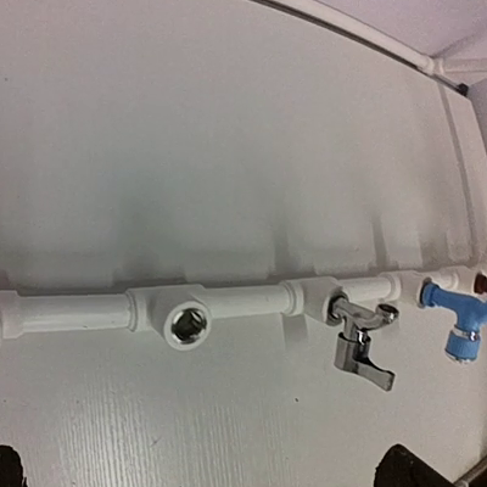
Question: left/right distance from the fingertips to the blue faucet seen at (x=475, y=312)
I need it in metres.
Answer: 0.281 metres to the right.

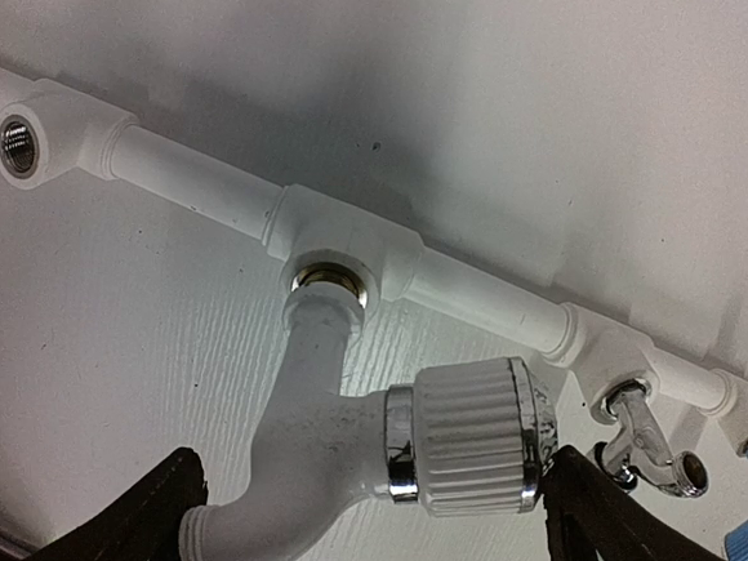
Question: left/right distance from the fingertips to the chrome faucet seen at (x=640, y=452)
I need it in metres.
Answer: 0.109 metres to the right.

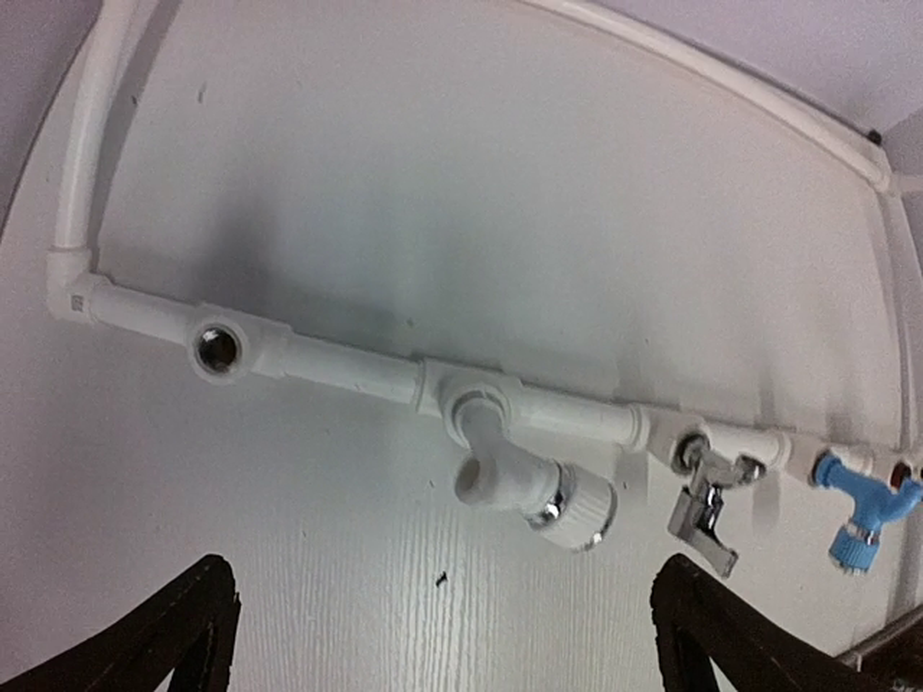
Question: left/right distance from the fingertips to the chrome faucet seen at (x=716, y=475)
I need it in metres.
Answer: 0.154 metres to the right.

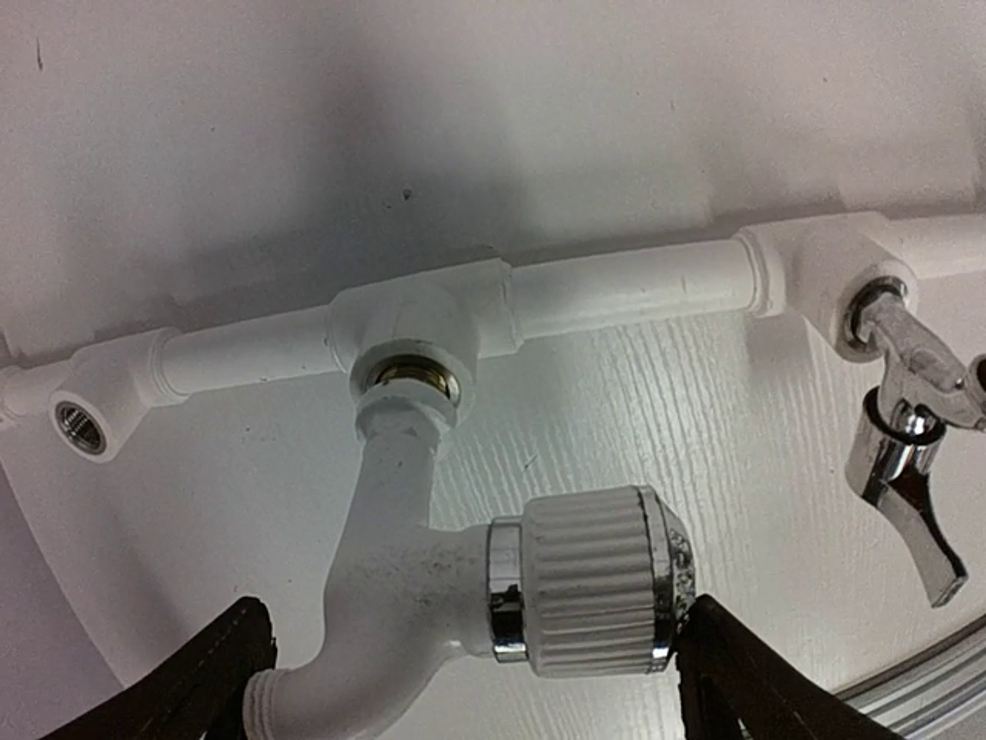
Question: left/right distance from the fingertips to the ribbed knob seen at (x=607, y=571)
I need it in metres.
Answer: 0.022 metres to the right.

